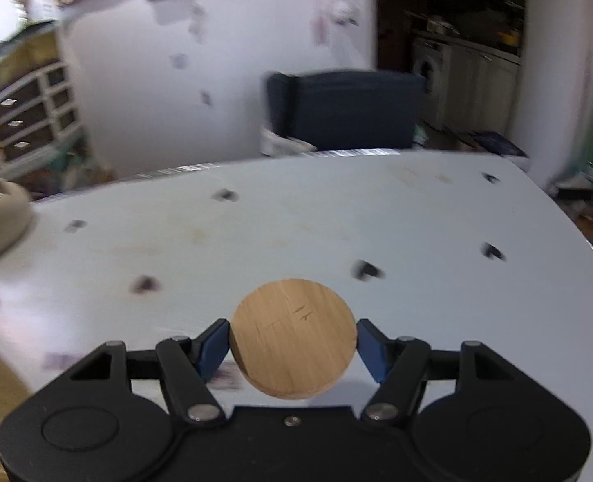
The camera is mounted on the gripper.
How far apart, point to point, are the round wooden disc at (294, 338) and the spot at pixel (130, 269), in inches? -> 10.8 inches
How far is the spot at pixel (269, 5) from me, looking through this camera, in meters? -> 0.792 meters
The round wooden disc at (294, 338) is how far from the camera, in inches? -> 5.0 inches
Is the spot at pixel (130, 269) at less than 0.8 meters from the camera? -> yes
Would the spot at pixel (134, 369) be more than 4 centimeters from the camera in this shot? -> yes
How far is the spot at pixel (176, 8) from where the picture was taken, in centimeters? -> 75.4 centimeters
